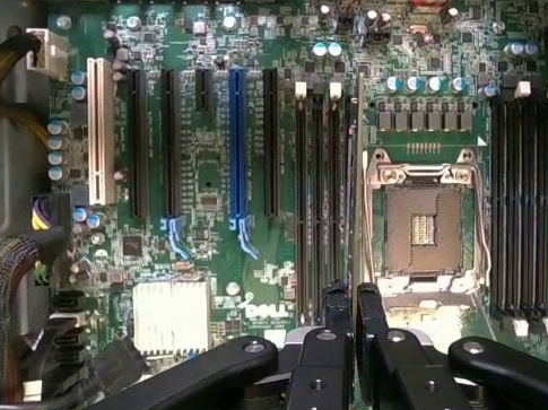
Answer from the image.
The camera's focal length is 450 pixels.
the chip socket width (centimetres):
4.9
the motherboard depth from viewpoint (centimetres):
27.8
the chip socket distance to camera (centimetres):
28.2
